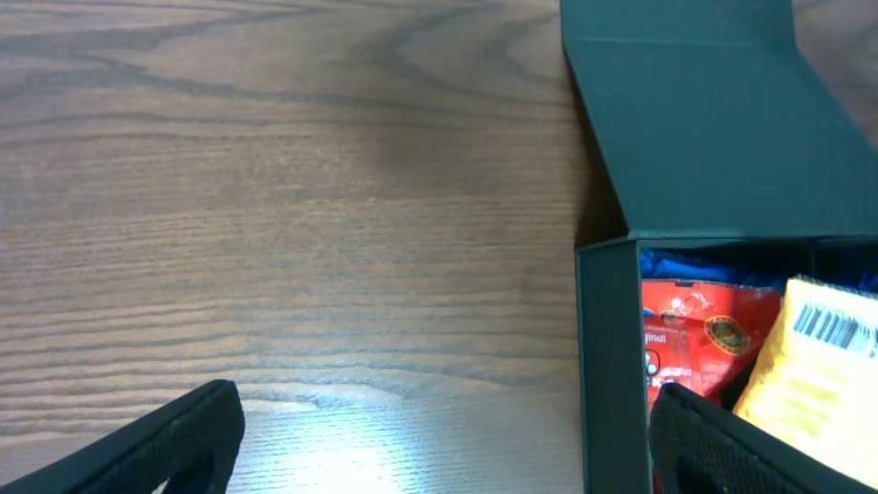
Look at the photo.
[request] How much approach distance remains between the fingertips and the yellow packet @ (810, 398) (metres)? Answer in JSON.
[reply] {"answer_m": 0.131}
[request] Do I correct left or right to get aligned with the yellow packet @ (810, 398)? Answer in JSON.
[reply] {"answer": "right"}
